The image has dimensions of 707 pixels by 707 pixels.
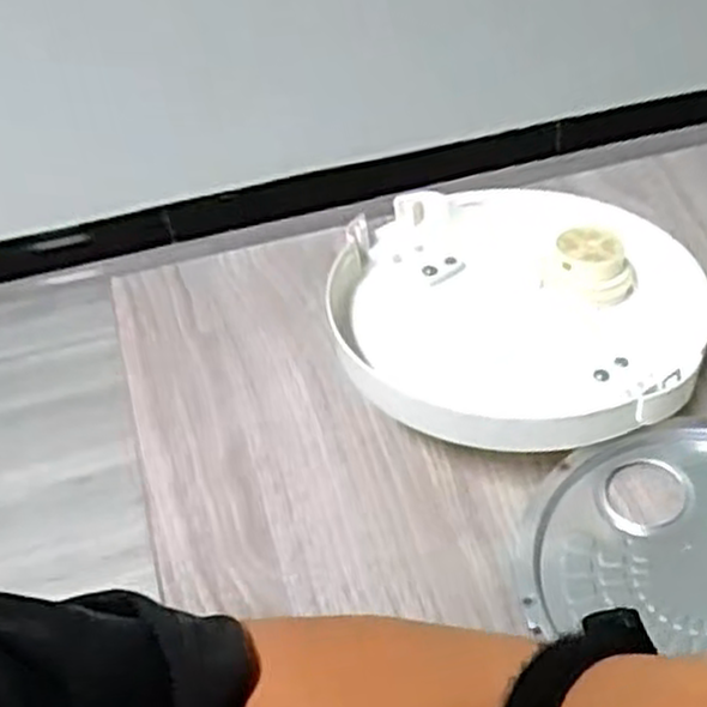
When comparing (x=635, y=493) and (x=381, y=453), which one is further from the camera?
(x=381, y=453)

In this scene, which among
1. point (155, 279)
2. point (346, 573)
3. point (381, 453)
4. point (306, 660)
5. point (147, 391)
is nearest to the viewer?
point (306, 660)

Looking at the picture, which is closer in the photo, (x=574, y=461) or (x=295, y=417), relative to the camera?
(x=574, y=461)

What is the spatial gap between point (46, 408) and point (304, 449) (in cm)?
129.1

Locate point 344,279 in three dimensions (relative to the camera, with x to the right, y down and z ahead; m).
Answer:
(-0.003, -0.039, 0.548)

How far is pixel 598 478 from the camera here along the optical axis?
47.6 centimetres

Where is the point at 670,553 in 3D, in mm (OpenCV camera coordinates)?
(155, 96, 441)

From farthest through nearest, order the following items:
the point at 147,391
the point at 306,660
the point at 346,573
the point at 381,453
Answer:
the point at 147,391
the point at 381,453
the point at 346,573
the point at 306,660

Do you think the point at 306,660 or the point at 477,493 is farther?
the point at 477,493

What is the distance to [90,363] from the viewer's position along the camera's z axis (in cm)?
173.0

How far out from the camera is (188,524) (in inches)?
19.50

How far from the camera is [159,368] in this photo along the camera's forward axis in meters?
0.592

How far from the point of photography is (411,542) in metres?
0.476

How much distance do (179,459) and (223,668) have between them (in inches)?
8.80

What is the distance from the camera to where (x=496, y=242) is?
57.8 cm

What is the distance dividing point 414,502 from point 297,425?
82 mm

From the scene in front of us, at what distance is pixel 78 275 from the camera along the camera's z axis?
6.135 ft

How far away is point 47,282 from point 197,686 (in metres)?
1.660

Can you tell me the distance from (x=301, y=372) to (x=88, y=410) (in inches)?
46.26

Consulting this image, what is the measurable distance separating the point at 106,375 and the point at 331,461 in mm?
1259

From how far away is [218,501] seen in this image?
0.506 m

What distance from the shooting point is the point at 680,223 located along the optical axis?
0.606 metres

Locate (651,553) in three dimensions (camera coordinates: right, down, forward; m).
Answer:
(0.145, 0.096, 0.443)
